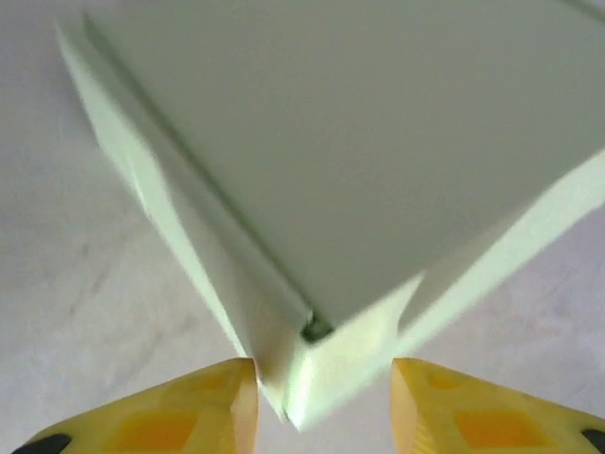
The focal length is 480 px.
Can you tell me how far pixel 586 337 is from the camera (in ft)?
0.90

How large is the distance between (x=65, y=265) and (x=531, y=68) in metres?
0.14

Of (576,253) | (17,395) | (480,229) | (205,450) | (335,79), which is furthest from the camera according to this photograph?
(576,253)

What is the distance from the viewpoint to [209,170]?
0.276 feet

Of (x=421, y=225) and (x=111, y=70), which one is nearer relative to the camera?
(x=421, y=225)

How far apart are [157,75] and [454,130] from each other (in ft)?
0.21

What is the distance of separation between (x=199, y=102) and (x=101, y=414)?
5.9 cm

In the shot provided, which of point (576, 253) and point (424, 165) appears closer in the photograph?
point (424, 165)

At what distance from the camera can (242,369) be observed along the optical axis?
0.09 m

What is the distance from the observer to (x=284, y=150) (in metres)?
0.09

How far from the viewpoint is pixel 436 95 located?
0.11 metres

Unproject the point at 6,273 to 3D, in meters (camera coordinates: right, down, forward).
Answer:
(-0.083, 0.013, 0.136)

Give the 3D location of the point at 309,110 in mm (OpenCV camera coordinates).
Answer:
(1, -24, 98)

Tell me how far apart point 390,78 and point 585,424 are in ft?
0.26

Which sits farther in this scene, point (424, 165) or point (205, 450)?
point (424, 165)

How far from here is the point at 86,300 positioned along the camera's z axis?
0.480 ft

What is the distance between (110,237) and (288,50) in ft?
0.27

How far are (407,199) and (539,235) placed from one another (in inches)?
2.23

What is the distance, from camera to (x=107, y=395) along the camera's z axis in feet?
0.49

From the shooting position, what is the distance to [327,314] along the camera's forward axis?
0.07m

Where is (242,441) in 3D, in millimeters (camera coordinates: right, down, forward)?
(-10, 36, 81)

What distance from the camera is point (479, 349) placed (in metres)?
0.23

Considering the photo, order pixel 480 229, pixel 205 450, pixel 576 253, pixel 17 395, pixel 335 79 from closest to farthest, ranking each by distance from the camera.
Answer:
pixel 205 450
pixel 480 229
pixel 335 79
pixel 17 395
pixel 576 253
